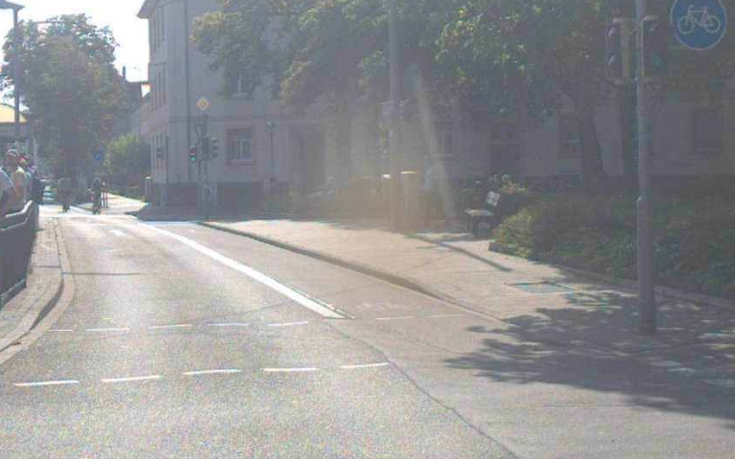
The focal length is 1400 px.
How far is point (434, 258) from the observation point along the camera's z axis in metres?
23.6

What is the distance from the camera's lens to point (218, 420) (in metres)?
8.78

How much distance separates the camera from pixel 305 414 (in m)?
9.18

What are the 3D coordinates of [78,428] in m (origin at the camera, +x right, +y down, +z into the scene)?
(-1.80, 1.19, 8.64)

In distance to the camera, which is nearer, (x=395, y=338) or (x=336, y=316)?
(x=395, y=338)

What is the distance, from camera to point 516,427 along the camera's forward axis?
8637 mm

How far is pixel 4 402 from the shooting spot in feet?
31.2

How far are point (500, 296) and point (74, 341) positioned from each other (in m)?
6.98

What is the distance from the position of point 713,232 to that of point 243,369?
10.1 meters

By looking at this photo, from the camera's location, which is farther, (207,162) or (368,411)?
(207,162)

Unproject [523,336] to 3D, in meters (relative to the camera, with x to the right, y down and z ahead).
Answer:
(1.55, 1.03, 14.33)

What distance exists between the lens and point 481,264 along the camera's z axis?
22.4 m

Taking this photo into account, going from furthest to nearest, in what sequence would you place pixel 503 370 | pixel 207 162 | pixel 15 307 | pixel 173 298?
1. pixel 207 162
2. pixel 173 298
3. pixel 15 307
4. pixel 503 370

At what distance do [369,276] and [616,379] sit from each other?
11.7 m

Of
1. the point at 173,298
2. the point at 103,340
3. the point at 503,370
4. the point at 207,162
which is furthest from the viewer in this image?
the point at 207,162

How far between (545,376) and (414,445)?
292 centimetres

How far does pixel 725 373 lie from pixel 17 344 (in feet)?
20.3

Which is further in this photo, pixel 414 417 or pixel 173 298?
pixel 173 298

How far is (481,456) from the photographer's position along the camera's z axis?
7.78 metres

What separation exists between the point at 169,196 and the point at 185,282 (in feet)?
154

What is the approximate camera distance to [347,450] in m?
7.95

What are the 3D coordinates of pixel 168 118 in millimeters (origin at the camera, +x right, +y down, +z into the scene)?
(-9617, -5103, 66795)

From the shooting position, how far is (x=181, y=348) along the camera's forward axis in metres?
12.7
